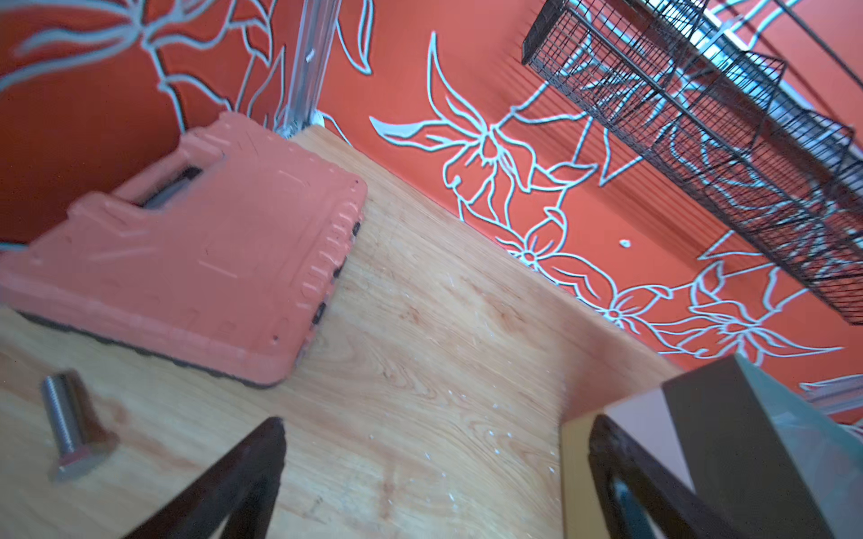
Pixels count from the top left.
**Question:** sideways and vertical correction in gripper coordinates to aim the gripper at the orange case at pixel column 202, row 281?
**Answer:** Move 18.6 centimeters to the left and 3.4 centimeters down.

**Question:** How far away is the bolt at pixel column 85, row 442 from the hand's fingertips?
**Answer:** Close to 25.8 centimeters.

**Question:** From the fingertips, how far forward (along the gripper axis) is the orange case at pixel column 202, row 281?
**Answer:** Estimated 14.6 centimeters.

